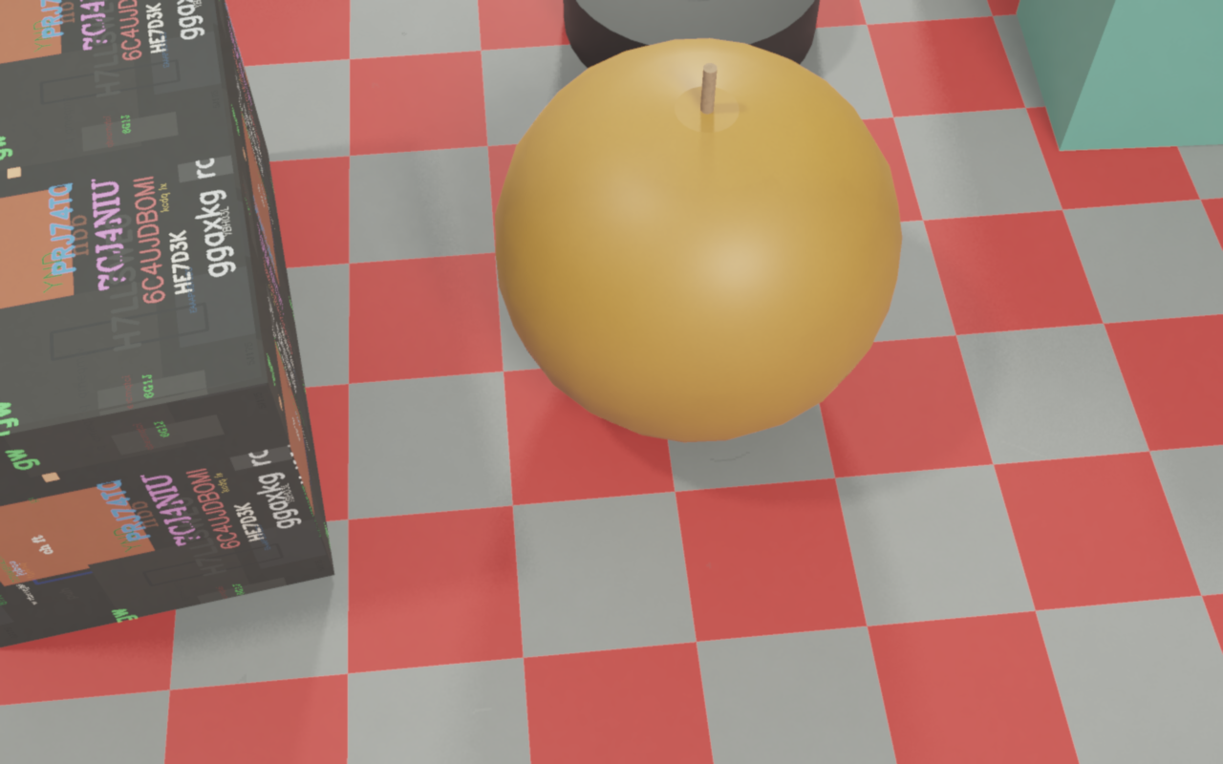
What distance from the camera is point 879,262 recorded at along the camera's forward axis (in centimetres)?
27.3

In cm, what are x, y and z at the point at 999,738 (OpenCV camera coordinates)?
(7.4, 6.8, 27.6)

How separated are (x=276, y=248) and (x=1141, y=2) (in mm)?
200

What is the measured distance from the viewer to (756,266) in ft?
0.844

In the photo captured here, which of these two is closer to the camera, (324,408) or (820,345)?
(820,345)

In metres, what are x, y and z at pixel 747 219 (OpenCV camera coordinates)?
(0.024, -0.029, 0.257)

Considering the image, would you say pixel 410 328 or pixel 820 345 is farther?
pixel 410 328

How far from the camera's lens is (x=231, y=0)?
39.2 cm

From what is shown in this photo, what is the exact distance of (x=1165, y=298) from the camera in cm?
33.6

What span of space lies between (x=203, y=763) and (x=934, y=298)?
0.189 meters

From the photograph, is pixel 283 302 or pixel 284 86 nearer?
pixel 283 302

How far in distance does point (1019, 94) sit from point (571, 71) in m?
0.116

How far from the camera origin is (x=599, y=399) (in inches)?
11.01

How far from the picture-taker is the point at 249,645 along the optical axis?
0.941 feet

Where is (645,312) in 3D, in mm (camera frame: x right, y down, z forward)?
(6, -12, 260)

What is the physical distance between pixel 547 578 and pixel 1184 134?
19.7 centimetres

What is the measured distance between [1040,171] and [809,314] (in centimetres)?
12.4

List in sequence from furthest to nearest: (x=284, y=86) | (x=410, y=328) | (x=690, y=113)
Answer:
(x=284, y=86), (x=410, y=328), (x=690, y=113)

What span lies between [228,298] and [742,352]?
91mm

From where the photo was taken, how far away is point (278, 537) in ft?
0.909

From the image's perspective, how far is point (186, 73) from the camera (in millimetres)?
275

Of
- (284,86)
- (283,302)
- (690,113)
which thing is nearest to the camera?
(690,113)

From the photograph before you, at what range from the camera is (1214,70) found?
341 mm
